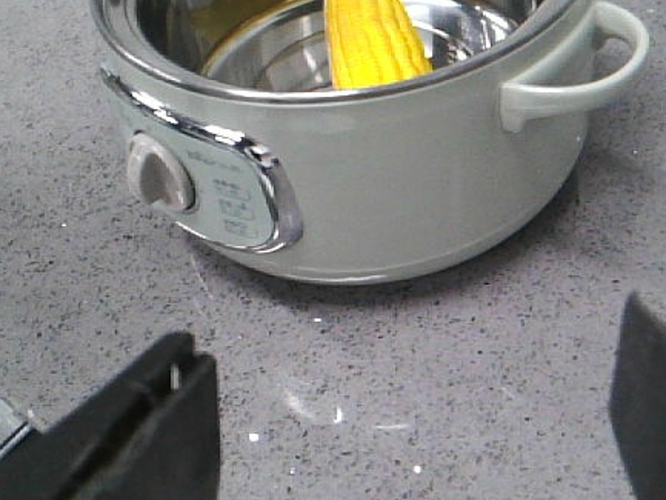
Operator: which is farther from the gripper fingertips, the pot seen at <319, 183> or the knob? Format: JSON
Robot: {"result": "knob"}
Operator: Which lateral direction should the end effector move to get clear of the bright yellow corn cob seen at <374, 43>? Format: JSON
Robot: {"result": "right"}
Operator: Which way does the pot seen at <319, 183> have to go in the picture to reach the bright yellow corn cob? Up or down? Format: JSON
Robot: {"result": "up"}
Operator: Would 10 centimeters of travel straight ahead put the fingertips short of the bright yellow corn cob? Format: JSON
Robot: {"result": true}
